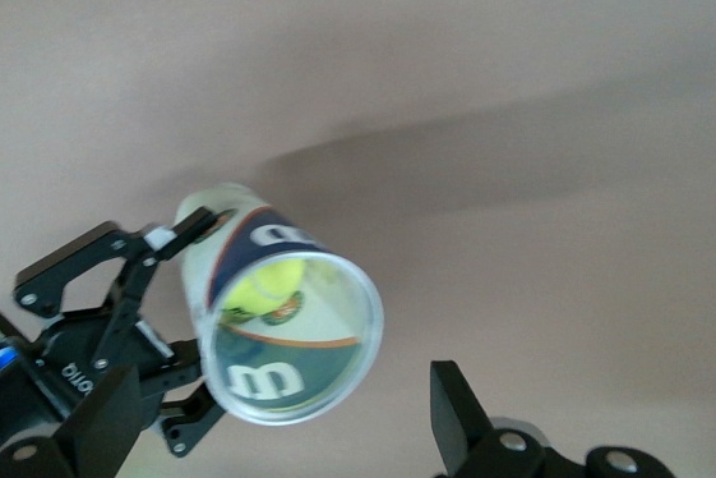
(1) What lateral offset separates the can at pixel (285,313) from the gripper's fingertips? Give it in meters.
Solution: That's 0.006 m left.
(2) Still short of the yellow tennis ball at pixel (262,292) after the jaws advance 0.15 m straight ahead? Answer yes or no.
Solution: no
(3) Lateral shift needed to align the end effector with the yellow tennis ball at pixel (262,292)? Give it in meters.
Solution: 0.017 m left, approximately.
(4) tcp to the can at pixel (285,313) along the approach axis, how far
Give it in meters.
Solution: It's 0.096 m.
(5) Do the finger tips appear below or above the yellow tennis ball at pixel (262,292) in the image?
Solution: In the image, the finger tips are below the yellow tennis ball at pixel (262,292).
